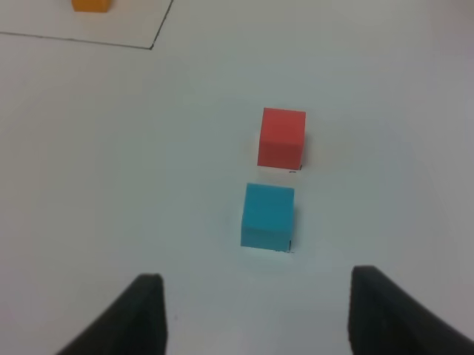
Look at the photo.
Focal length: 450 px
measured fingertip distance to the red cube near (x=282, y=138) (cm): 30
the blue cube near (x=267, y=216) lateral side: right
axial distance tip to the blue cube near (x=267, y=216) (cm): 23
